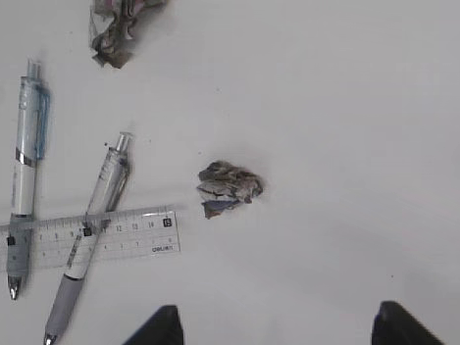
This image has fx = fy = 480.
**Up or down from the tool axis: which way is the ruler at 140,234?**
down

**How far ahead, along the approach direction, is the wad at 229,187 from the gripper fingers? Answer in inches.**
6.2

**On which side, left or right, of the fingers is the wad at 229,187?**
left

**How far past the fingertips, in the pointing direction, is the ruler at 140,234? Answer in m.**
0.164

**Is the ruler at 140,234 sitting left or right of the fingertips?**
left

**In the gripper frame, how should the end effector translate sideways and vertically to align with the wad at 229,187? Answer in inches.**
0.9 to the left / 1.0 down

